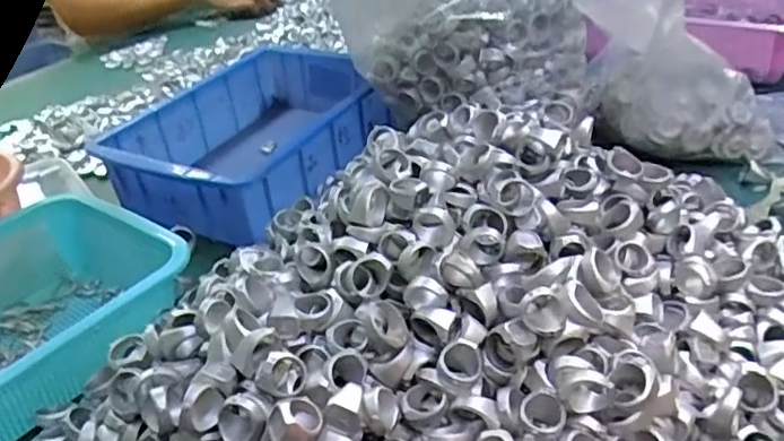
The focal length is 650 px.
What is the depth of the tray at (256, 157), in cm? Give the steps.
Edge pixels: (133, 212), (368, 82)
Physical size: about 29.5 cm
Size in pixels = sqrt((368 - 133)^2 + (212 - 82)^2) = 269 px
Distance = focal length * physical size / size in pixels = 650 * 29.5 / 269 = 71.3 cm
